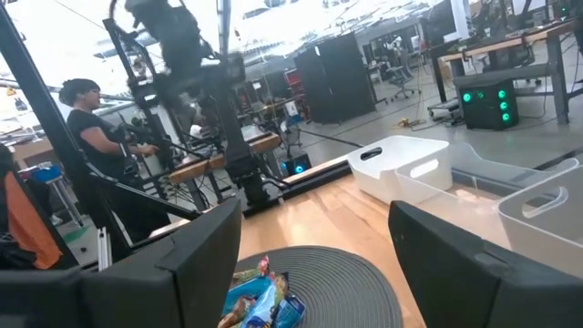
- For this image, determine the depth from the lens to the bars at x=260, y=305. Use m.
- 0.35 m.
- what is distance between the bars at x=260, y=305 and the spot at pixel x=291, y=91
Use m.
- 5.01 m.
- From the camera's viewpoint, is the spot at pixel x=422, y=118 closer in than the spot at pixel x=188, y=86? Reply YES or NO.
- NO.
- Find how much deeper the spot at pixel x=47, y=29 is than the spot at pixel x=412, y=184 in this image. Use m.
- 3.11 m.
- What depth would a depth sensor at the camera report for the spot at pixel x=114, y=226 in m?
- 0.70 m.
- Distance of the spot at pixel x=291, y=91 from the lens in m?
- 5.16 m.
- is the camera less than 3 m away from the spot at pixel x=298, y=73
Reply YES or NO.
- NO.
